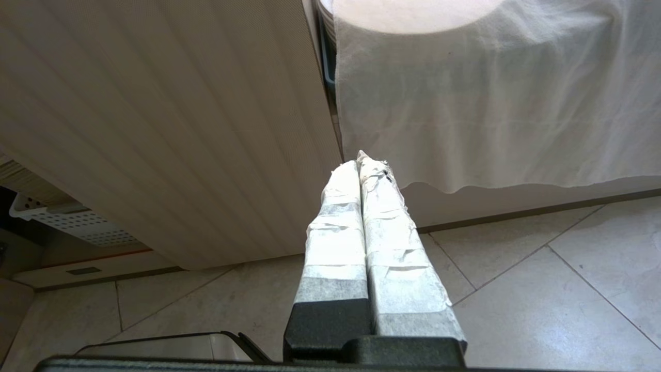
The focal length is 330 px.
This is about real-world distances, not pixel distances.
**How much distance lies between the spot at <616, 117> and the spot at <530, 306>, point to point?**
36.1 cm.

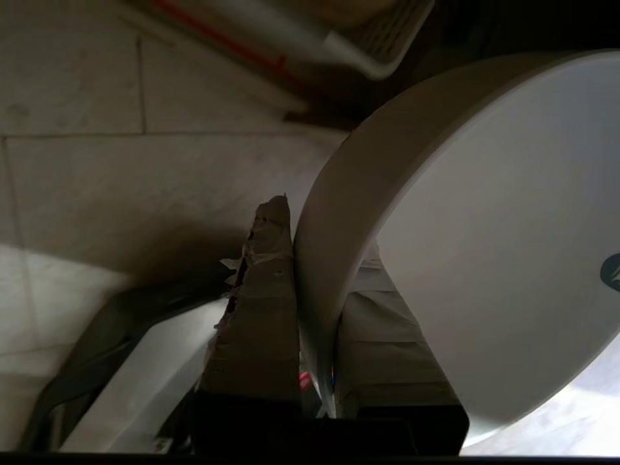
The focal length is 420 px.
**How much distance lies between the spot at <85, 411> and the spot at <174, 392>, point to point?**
10.4 cm.

